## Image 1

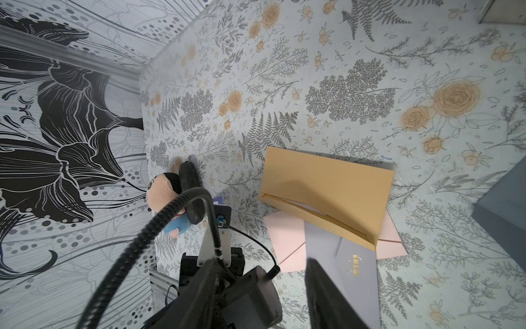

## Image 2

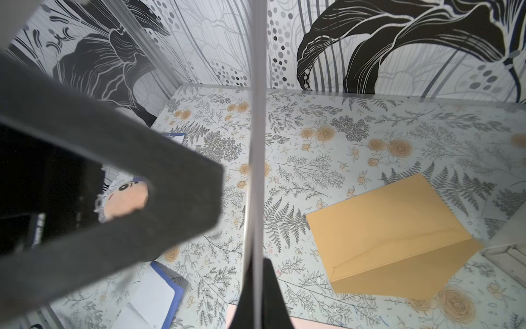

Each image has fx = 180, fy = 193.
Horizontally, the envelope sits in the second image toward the right.
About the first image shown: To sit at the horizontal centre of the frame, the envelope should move left.
